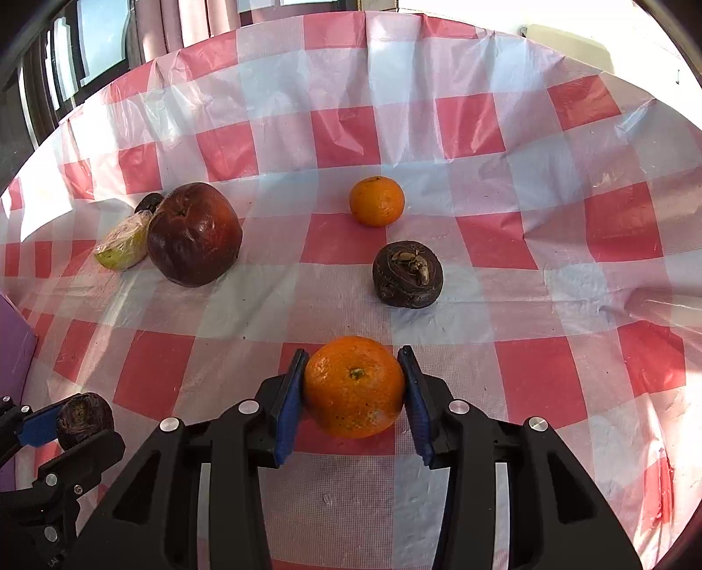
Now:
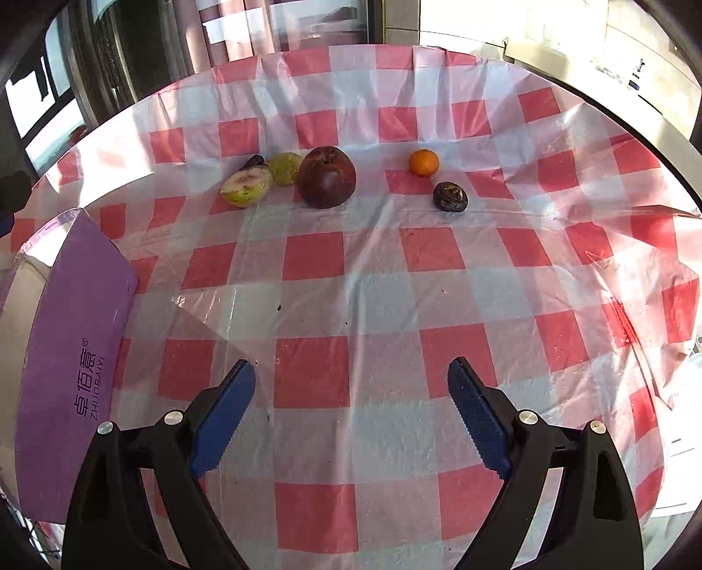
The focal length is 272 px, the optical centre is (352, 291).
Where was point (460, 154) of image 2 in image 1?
[450, 185]
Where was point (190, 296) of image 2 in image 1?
[55, 382]
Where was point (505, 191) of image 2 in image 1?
[522, 255]
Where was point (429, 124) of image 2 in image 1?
[398, 135]
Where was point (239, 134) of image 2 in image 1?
[139, 165]
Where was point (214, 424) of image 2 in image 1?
on the gripper
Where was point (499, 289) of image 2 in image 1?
hidden
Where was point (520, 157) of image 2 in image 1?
[552, 191]
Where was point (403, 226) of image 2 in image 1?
[295, 338]
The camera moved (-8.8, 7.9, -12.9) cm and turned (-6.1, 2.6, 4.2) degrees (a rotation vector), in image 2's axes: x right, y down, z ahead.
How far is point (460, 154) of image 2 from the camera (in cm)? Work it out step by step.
Match in image 1: (450, 185)
Lens distortion: too large to triangulate
Depth ≈ 32.6 cm
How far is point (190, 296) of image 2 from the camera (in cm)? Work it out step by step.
Match in image 1: (55, 382)
Lens distortion: too large to triangulate
Depth ≈ 23.4 cm
